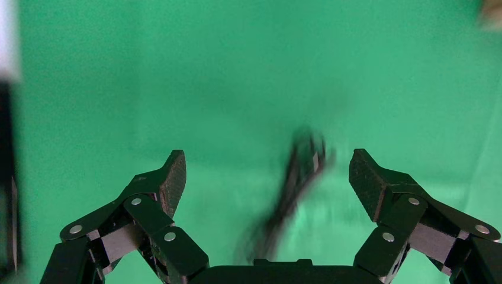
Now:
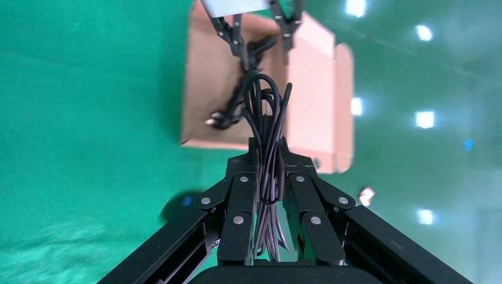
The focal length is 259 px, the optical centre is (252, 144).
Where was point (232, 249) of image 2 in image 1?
on the gripper
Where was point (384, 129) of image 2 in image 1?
out of view
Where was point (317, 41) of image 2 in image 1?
out of view
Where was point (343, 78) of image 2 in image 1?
out of view
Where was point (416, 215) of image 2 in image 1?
out of view
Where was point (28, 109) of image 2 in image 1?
out of view
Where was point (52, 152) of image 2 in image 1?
[281, 23]
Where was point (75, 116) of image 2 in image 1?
out of view
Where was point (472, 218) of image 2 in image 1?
out of view
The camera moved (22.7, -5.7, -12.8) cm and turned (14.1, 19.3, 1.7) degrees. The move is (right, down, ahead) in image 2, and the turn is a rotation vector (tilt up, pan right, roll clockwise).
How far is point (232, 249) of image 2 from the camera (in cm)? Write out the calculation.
Match in image 1: it moves with the camera, so can't triangulate
Estimated depth ≈ 7.7 cm
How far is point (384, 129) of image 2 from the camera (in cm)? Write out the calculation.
Match in image 1: out of view, so can't triangulate
Estimated depth ≈ 67.2 cm
